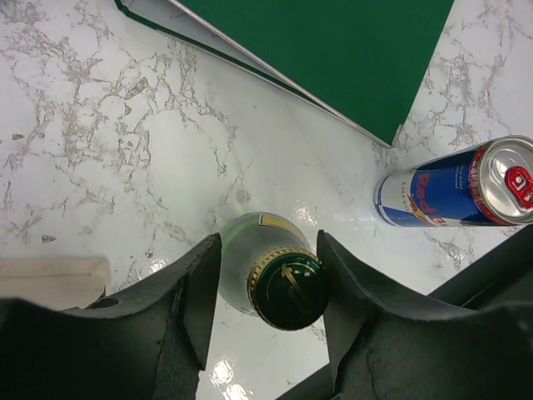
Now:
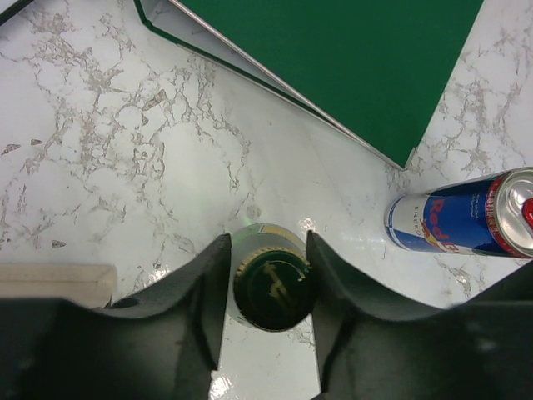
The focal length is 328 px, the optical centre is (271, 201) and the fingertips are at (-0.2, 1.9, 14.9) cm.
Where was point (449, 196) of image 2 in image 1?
[434, 169]
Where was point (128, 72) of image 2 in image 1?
[107, 60]
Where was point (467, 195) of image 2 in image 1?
[452, 167]
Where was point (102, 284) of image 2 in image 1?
[96, 276]
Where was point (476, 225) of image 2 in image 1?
[461, 196]
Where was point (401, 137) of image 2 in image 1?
[388, 115]
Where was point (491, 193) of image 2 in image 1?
[474, 164]
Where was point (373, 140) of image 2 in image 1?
[360, 119]
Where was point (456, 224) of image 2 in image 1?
[443, 197]
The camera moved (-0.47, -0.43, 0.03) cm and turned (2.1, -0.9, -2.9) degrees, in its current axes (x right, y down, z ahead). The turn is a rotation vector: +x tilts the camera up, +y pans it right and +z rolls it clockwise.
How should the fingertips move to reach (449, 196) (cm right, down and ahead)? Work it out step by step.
In image 1: (434, 169)
Lens distortion: small
Corrected for the turn = (434, 169) rotated by (-2.1, 0.9, 2.9) degrees = (441, 189)
Shift in x = 441 - 449 = -8 px, too small to triangulate
Depth: about 22.1 cm
Right of the camera = (x - centre x) * depth / focal length = (449 - 271) * 22.1 / 328 = 12.0 cm
Down from the camera = (y - centre y) * depth / focal length = (196 - 201) * 22.1 / 328 = -0.3 cm
Offset = (right, down, depth) - fingertips = (12.0, -0.3, 22.1) - (-0.2, 1.9, 14.9) = (12.2, -2.2, 7.2) cm
If I closed now, would that point be between the fingertips? no
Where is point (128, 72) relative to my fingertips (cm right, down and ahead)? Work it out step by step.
In image 1: (107, 60)
Lens distortion: small
Corrected for the turn = (107, 60) rotated by (-2.1, 0.9, 2.9) degrees = (123, 67)
Shift in x = 123 - 128 = -5 px, too small to triangulate
Depth: about 29.5 cm
Right of the camera: about -13.0 cm
Down from the camera: about -11.8 cm
Offset = (right, down, depth) - fingertips = (-13.0, -11.8, 29.5) - (-0.2, 1.9, 14.9) = (-12.8, -13.7, 14.6) cm
If I closed now, would that point be between the fingertips? no
